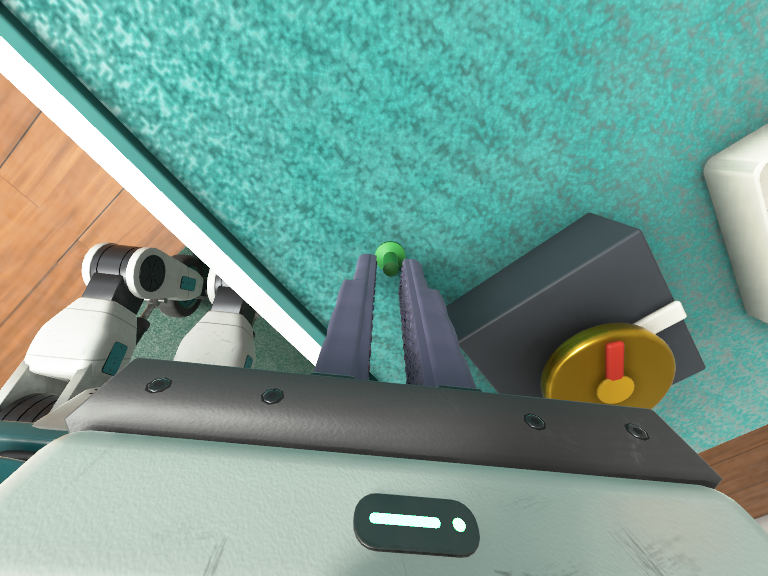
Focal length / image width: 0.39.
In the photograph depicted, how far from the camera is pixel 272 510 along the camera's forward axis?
0.158 ft

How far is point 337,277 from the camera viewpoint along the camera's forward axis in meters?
0.242

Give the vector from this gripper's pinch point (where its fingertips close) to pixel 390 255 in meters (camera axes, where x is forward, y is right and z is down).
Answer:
(0.011, 0.002, -0.013)

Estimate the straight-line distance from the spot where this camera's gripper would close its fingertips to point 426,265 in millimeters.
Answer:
42

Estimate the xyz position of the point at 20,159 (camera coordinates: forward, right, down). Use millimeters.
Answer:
(1012, -1140, -403)

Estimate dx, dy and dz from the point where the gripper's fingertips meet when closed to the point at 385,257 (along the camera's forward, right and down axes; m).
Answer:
(0.012, -0.002, -0.012)

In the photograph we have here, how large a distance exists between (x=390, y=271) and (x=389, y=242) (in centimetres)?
2.9

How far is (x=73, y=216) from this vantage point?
108.4 centimetres

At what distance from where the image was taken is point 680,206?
0.219 meters

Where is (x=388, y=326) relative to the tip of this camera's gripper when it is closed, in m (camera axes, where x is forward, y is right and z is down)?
(0.051, 0.001, 0.040)

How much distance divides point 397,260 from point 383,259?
0.033 ft

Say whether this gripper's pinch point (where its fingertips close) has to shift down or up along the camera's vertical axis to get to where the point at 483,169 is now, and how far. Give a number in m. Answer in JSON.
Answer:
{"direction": "up", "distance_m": 0.068}

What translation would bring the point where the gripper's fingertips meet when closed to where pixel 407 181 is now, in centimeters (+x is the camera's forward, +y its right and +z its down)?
(0.5, 1.3, -6.1)

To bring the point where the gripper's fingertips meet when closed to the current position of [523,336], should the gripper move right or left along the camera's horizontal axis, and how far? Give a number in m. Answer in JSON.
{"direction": "right", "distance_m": 0.085}

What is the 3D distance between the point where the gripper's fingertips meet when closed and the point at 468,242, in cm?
6.6

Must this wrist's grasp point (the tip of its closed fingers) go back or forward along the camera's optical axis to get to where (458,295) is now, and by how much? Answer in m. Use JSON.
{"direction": "forward", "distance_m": 0.039}

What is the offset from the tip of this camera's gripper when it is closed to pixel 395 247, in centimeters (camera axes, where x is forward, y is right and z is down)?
(1.9, 0.6, -2.0)

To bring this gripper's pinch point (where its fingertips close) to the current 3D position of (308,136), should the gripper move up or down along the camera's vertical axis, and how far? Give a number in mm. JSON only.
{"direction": "up", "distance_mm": 86}

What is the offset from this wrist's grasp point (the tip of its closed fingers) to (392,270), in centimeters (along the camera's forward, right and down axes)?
(0.0, 0.3, -0.2)
